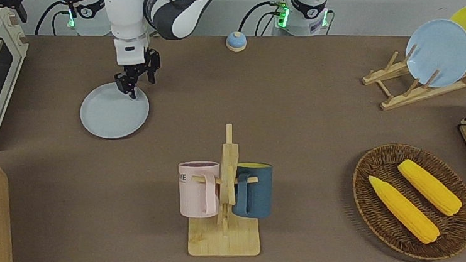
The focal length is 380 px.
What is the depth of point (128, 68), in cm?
100.0
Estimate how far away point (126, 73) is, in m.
1.008
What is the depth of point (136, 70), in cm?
102.1
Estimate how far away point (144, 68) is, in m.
1.035
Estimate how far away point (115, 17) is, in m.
0.866
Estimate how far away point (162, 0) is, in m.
0.845
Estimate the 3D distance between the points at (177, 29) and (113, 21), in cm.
15.3
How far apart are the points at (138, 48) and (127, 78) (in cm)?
15.2
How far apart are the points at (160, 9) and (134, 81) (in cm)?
25.7
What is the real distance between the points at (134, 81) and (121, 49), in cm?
13.6
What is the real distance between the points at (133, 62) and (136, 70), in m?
0.114
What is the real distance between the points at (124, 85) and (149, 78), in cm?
11.9
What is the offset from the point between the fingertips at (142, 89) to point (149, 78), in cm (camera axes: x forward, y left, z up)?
0.8, -1.9, 3.1
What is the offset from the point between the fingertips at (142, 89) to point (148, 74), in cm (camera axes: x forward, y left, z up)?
-0.6, -1.9, 4.3
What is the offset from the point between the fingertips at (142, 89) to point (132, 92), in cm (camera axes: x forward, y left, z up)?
-4.7, 2.0, -0.9
